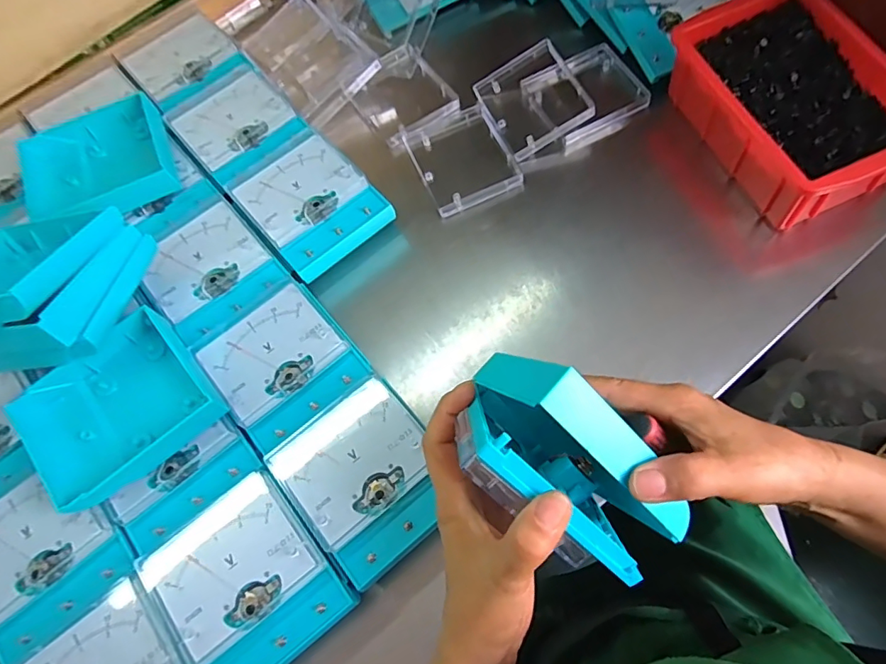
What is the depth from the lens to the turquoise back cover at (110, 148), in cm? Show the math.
Edge pixels: (24, 198), (169, 138)
Physical size parallel to the image plane: about 13.8 cm
Size in pixels = sqrt((169 - 24)^2 + (198 - 138)^2) = 157 px
Focal length: about 500 px
Distance = focal length * physical size / size in pixels = 500 * 13.8 / 157 = 43.9 cm
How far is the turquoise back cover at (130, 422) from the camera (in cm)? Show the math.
Edge pixels: (35, 472), (194, 357)
Physical size parallel to the image plane: about 14.2 cm
Size in pixels = sqrt((194 - 35)^2 + (472 - 357)^2) = 196 px
Distance = focal length * physical size / size in pixels = 500 * 14.2 / 196 = 36.2 cm
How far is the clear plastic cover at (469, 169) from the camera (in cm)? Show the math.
Edge pixels: (443, 119), (487, 202)
Physical size parallel to the image plane: about 9.0 cm
Size in pixels = sqrt((487 - 443)^2 + (202 - 119)^2) = 94 px
Distance = focal length * physical size / size in pixels = 500 * 9.0 / 94 = 47.9 cm
